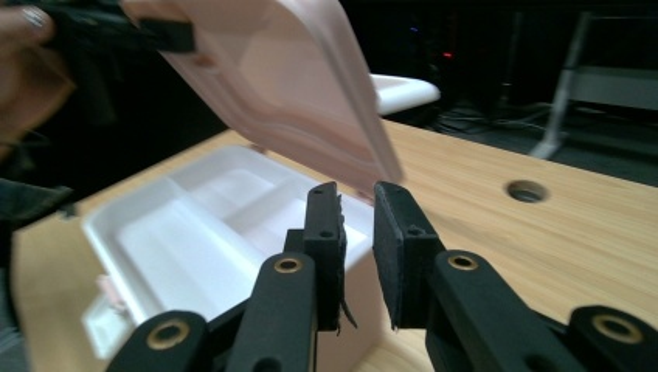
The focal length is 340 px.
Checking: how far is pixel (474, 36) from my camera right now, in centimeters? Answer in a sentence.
From where the picture was taken, pixel (474, 36) is about 191.2 cm away.
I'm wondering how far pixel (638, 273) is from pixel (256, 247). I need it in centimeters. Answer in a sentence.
The distance separating pixel (256, 247) and pixel (638, 273) is roughly 35.5 cm.
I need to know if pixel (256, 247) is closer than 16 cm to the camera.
Nope.
